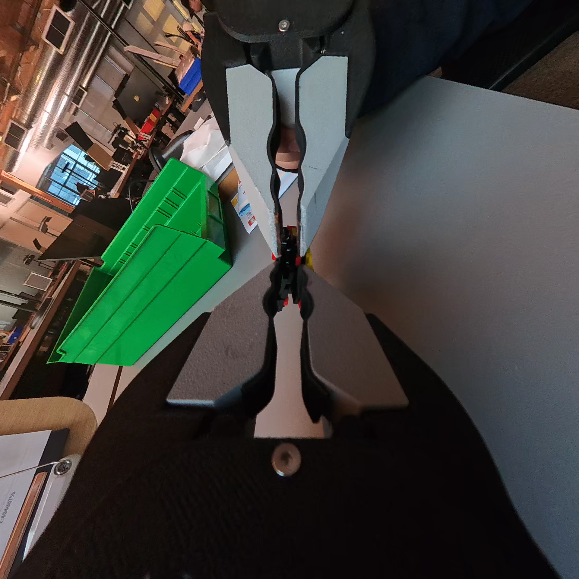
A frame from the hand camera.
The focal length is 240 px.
What's farther from the viewpoint: pixel <217, 229> or pixel <379, 132>? pixel <217, 229>
What's farther from the viewpoint: pixel <213, 277> or pixel <561, 198>? pixel <213, 277>
What's farther from the viewpoint: pixel <465, 376> or pixel <152, 405>? pixel <465, 376>
How far off is pixel <379, 132> from pixel <465, 376>? 22.8 cm
